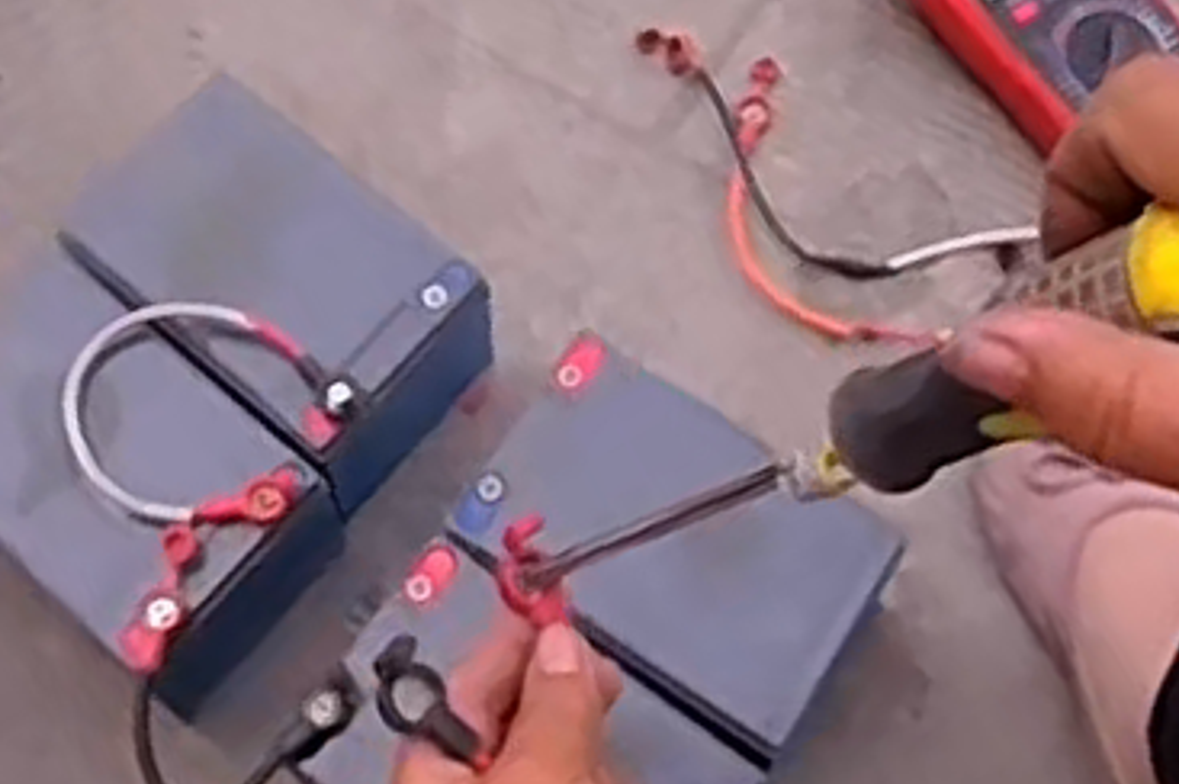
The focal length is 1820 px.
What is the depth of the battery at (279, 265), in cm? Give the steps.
Opposite edges: (141, 141), (439, 426)
True span: about 17.4 cm
Apparent span = sqrt((439 - 141)^2 + (426 - 141)^2) = 412 px
Depth = focal length * true span / apparent span = 1820 * 17.4 / 412 = 76.9 cm
